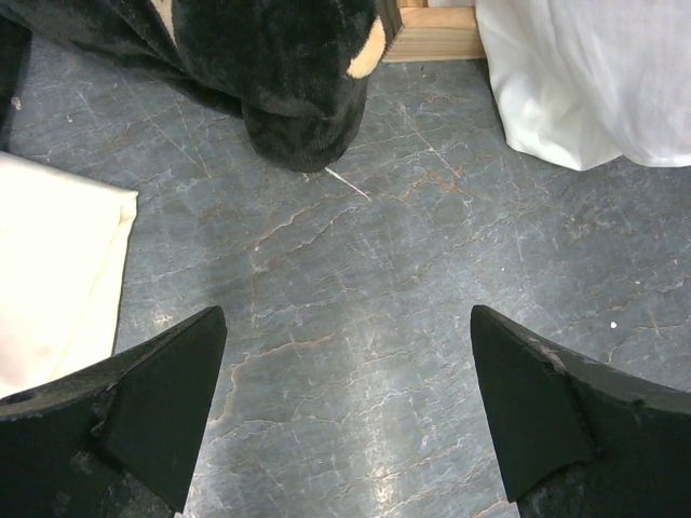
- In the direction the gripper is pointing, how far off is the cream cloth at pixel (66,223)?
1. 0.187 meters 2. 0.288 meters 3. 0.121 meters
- 3
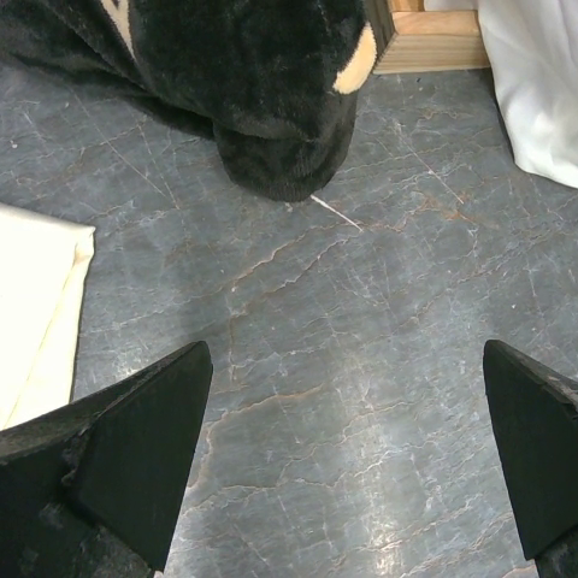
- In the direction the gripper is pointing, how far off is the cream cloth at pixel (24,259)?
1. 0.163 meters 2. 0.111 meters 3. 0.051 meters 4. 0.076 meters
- 2
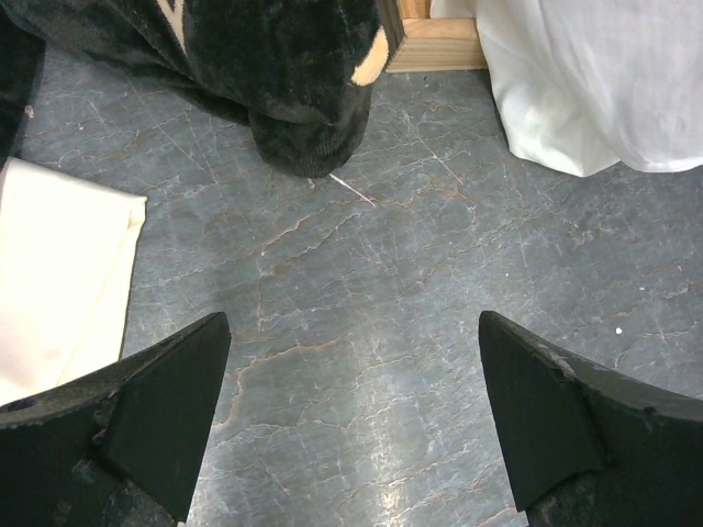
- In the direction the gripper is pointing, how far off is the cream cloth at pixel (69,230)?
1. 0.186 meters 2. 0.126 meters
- 2
